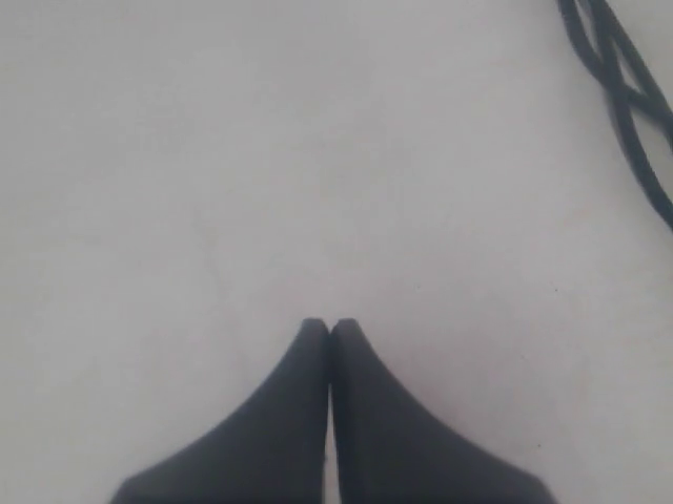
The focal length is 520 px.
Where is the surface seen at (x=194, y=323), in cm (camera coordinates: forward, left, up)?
(27.2, 7.4, -5.0)

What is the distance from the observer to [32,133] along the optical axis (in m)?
0.32

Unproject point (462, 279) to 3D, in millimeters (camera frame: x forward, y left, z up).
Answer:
(252, -62, -25)

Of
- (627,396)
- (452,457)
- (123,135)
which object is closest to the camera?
(452,457)

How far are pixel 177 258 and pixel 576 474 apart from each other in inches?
8.57

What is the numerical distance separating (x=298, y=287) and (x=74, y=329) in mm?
126

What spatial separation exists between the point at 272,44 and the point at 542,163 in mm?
167

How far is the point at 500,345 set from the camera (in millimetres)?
242

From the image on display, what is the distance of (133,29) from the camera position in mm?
331

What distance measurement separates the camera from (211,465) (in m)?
0.06

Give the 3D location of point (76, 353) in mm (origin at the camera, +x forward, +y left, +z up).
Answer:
(279, 138, -66)

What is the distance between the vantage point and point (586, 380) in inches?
9.11

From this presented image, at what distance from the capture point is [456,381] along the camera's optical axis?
0.792ft

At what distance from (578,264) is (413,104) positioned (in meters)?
0.12

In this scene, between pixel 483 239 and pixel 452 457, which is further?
pixel 483 239

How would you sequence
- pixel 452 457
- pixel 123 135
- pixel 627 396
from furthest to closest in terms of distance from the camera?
pixel 123 135, pixel 627 396, pixel 452 457

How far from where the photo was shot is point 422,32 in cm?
29.3

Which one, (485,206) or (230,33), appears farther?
(230,33)

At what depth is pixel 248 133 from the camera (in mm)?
296

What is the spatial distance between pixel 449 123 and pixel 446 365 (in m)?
0.12

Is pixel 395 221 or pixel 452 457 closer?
pixel 452 457

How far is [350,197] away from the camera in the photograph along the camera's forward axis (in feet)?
0.90

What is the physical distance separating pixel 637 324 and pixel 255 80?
0.23 metres
